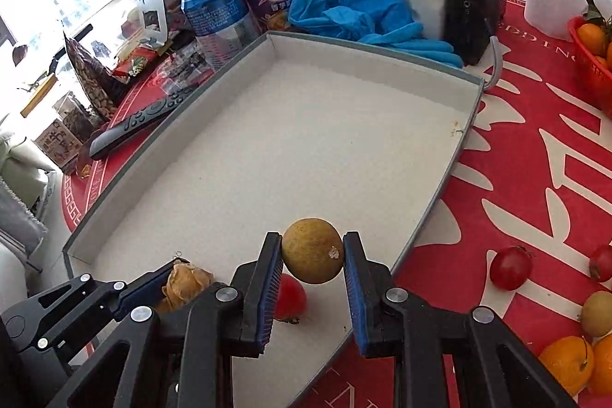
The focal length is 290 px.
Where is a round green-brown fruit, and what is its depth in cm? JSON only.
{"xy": [312, 251], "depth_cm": 10.5}
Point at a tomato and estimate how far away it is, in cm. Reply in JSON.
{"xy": [291, 297], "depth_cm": 12.4}
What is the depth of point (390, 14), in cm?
22.3
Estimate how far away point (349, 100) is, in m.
0.220
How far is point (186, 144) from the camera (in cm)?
24.0
